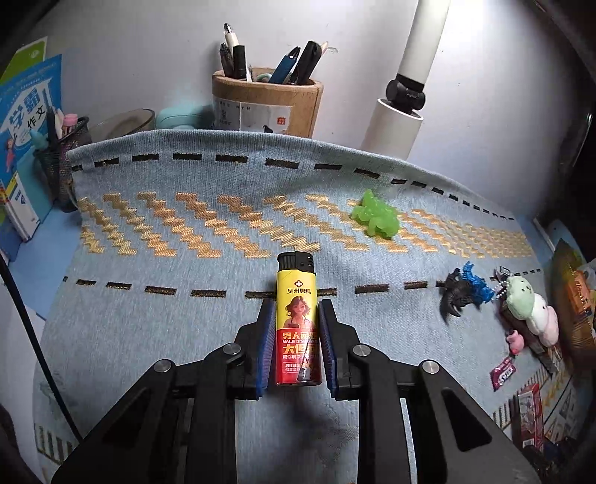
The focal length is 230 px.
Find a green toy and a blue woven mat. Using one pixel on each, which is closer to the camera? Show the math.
Green toy: pixel (376, 214), depth ≈ 18.0 cm
Blue woven mat: pixel (149, 335), depth ≈ 12.6 cm
Comparison: 12.6 < 18.0
Closer to the camera: blue woven mat
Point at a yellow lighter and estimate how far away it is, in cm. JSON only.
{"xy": [297, 317], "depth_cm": 11.0}
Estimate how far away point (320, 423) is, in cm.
10.9
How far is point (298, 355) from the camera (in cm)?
10.1
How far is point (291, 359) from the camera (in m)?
0.101
